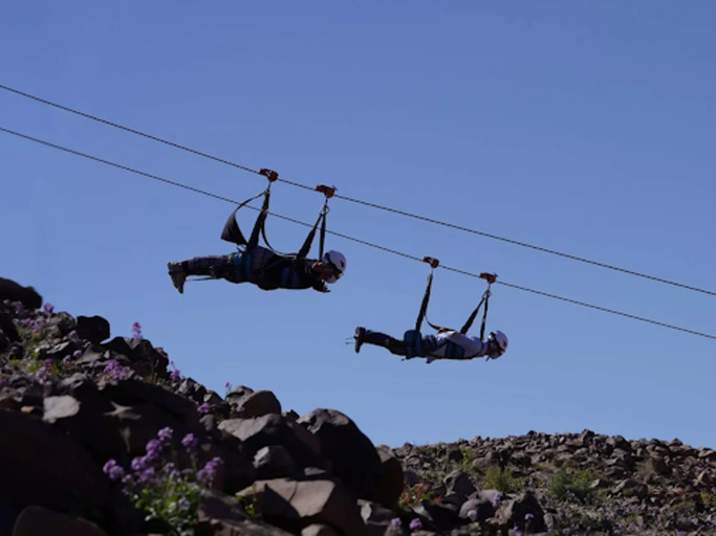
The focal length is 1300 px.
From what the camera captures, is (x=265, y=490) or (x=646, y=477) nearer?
(x=265, y=490)

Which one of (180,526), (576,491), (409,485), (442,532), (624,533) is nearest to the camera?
(180,526)

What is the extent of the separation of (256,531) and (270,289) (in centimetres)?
1189

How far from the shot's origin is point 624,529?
62.7 feet

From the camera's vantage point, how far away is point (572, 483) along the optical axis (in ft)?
74.9

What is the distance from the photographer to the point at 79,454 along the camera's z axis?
987 centimetres

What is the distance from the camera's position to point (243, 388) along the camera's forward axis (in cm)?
1579

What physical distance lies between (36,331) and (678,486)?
14563 mm

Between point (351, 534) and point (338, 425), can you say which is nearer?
point (351, 534)

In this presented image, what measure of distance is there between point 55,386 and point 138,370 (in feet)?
13.1

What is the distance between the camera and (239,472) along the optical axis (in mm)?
10693

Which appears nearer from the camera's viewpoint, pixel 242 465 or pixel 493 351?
pixel 242 465

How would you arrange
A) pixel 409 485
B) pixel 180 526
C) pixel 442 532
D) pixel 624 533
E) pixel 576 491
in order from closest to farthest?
pixel 180 526 < pixel 442 532 < pixel 409 485 < pixel 624 533 < pixel 576 491

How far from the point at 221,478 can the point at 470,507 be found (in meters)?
4.45

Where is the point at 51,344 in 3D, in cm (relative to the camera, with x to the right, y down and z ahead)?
(-352, 89, 1500)

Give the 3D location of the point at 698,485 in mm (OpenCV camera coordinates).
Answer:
(6707, 4282, 25606)

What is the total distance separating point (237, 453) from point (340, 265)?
9.92 meters

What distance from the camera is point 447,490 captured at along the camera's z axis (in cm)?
1594

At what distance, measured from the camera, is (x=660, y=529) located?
19.8m

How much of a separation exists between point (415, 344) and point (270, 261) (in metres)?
3.78

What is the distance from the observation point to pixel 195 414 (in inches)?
455

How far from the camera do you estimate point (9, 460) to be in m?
9.69

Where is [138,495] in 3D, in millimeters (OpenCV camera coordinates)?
(-1618, 1684, 9626)
